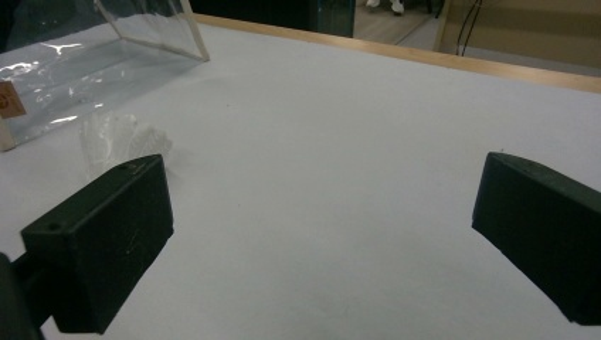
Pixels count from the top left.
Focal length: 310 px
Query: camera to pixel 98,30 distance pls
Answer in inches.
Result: 21.9in.
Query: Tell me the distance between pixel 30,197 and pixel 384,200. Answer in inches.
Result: 10.6in.
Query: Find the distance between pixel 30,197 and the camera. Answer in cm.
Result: 23.7cm.
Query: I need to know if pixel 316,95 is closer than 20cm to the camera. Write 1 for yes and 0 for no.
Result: 0
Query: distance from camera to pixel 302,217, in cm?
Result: 21.2cm.
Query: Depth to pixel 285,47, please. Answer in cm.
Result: 45.3cm.
